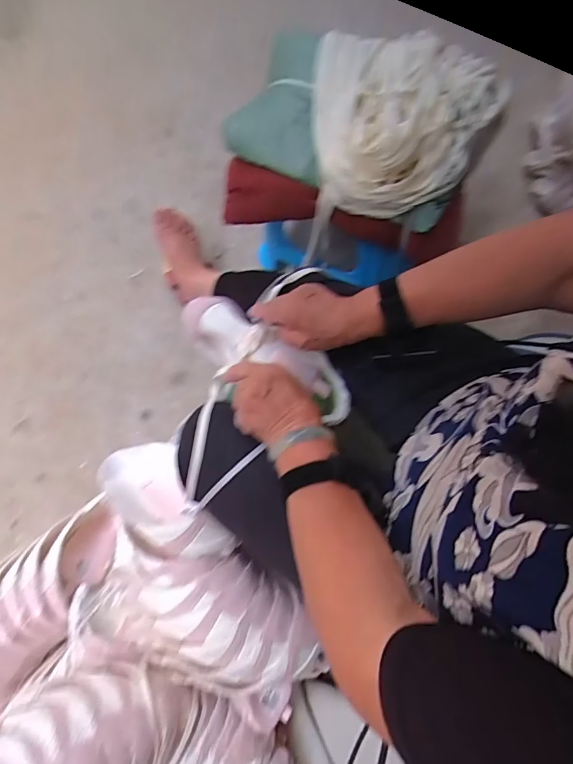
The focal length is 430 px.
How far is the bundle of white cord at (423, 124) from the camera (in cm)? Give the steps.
Edge pixels: (311, 104), (507, 104)
Actual size ~ 27.9 cm
Size in pixels = 507 - 311 = 196 px
Distance from the camera = focal length * actual size / size in pixels = 430 * 27.9 / 196 = 61.2 cm
